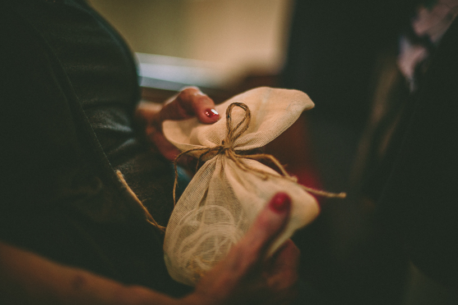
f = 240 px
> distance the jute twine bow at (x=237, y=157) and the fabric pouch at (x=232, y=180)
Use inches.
0.8 inches
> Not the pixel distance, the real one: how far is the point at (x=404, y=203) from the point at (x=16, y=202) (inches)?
12.4 inches
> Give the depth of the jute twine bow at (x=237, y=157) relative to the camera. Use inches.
6.9 inches
